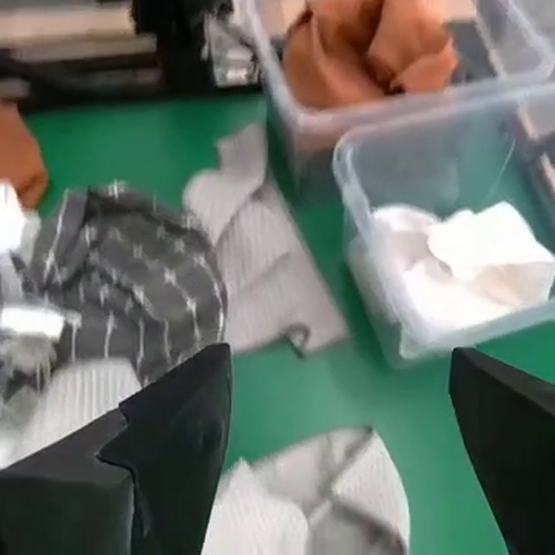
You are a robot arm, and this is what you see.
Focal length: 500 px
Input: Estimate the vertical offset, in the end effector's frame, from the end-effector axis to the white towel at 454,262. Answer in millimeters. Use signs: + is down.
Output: 64
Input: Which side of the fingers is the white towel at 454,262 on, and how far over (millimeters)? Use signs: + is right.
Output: 106
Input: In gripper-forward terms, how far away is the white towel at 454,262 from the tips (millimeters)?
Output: 261
